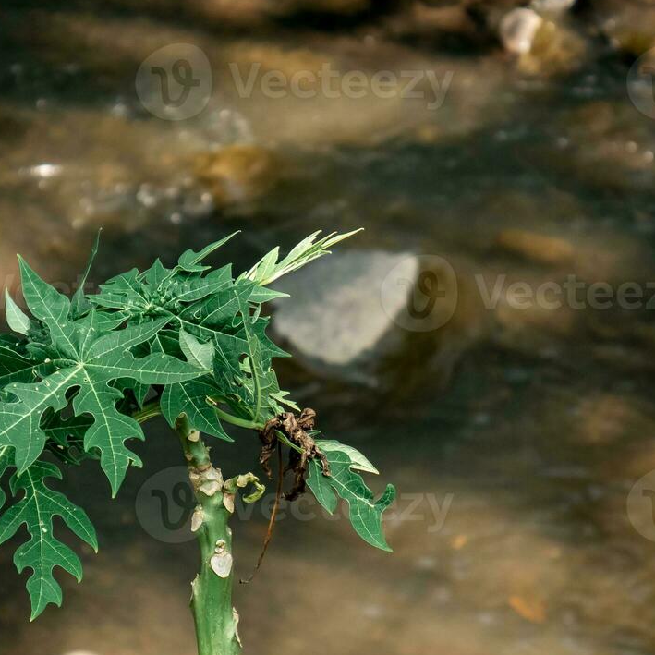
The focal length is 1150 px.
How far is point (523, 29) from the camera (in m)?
6.066
